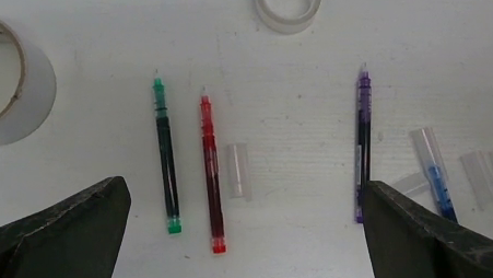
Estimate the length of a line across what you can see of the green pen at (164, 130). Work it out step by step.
Actual size ≈ 11.8 cm
Opposite edges: (158, 74), (175, 233)
Apparent size = sqrt((175 - 158)^2 + (233 - 74)^2) = 160 px
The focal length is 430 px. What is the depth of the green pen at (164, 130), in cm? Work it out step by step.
Depth = focal length * actual size / apparent size = 430 * 11.8 / 160 = 31.7 cm
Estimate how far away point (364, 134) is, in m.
0.324
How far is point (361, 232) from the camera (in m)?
0.318
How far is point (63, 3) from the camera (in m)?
0.334
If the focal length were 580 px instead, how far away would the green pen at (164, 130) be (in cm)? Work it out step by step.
Depth = focal length * actual size / apparent size = 580 * 11.8 / 160 = 42.8 cm
